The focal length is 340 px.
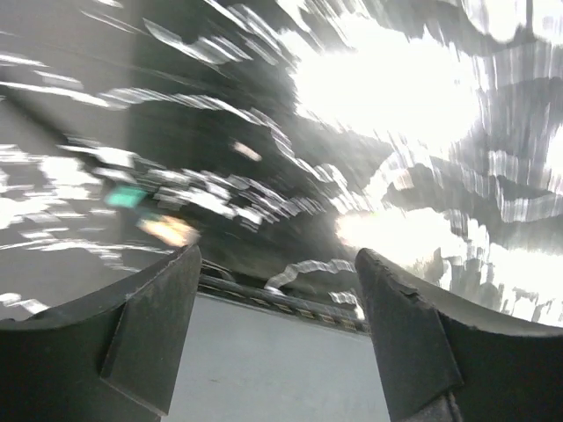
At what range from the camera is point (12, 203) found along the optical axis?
199 mm

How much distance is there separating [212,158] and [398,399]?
148mm

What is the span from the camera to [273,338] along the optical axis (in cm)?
20.1

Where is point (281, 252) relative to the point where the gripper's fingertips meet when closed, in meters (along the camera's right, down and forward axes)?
(0.001, 0.005, 0.063)

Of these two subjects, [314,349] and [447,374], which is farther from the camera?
[314,349]

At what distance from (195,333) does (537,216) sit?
0.220 m

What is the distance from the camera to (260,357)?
0.204 meters

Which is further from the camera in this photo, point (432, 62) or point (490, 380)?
point (432, 62)

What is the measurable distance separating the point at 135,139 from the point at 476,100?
0.192 m

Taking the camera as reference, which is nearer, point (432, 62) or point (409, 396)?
point (409, 396)

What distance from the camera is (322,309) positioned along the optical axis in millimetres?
224

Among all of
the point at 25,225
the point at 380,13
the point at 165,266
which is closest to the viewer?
the point at 165,266

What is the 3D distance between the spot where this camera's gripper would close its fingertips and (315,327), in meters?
0.073

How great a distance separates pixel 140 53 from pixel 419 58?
148 millimetres

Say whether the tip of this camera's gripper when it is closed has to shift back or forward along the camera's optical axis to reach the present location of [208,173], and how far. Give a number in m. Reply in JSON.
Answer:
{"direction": "forward", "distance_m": 0.048}

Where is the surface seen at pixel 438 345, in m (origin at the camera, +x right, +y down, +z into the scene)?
(0.035, 0.030, 0.077)

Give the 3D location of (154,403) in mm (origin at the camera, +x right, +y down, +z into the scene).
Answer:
(-38, 56, 101)

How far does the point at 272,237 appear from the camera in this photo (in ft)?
0.687

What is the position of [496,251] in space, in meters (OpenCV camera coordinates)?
(0.136, 0.023, 0.217)

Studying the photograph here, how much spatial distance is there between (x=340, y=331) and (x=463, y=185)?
0.114 m

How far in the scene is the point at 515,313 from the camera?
0.230m

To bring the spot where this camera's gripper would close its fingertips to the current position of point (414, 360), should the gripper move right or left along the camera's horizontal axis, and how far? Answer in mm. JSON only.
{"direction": "right", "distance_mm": 37}

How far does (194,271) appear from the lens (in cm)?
14.5

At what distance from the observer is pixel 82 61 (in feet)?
0.586

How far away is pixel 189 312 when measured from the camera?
0.459 ft

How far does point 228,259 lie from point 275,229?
3.6cm

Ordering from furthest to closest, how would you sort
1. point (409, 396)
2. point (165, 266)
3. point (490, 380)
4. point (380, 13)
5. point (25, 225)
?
point (25, 225) > point (380, 13) > point (165, 266) > point (409, 396) > point (490, 380)
